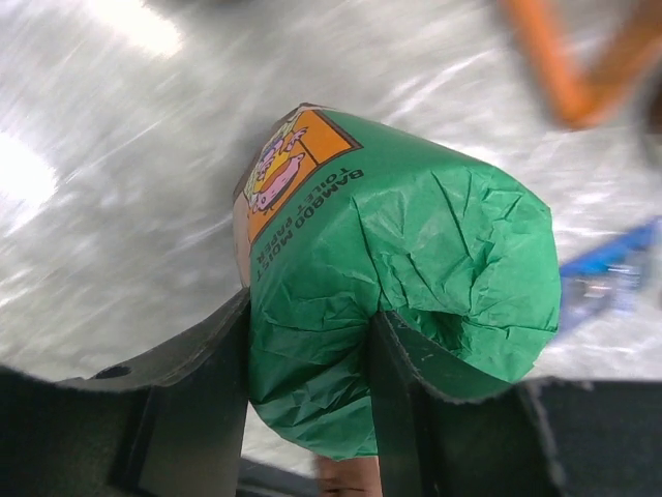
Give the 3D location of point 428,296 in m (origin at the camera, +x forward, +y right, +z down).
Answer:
(0.117, 0.029, 0.013)

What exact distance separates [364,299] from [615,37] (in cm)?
37.2

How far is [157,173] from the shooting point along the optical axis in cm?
22.3

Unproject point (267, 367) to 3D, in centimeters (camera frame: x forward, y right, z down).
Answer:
(11.8, -1.8, 3.4)

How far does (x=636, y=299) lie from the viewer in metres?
0.527

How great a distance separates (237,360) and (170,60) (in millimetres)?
173

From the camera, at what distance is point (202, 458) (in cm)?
7.7

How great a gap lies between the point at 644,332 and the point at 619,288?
20.0cm

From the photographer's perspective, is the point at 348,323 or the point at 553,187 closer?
the point at 348,323

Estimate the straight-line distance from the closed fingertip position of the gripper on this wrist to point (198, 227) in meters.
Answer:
0.124

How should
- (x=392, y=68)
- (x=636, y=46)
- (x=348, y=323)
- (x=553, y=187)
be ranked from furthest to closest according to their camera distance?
(x=553, y=187) → (x=636, y=46) → (x=392, y=68) → (x=348, y=323)

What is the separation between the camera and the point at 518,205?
11.8 cm

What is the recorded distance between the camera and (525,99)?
0.324 m

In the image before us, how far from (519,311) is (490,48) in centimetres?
23.8

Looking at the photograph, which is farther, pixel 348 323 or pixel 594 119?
pixel 594 119

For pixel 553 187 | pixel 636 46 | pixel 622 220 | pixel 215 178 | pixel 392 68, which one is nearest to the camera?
pixel 215 178

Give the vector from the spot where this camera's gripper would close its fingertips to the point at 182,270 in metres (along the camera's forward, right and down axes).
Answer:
(0.099, -0.085, -0.006)

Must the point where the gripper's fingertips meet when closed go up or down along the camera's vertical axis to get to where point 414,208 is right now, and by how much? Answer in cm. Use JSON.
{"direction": "up", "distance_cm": 2.9}

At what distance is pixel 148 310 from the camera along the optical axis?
248mm

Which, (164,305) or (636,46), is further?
(636,46)

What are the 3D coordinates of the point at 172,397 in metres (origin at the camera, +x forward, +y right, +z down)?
(0.063, -0.025, 0.023)

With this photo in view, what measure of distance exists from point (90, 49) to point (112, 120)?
0.033 meters

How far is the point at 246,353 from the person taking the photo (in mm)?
116

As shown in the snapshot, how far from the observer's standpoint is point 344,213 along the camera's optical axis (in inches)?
4.16

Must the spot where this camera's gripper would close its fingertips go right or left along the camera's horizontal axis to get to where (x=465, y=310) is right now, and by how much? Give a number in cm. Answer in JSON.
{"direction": "right", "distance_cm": 4.8}

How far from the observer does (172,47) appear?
0.206 m
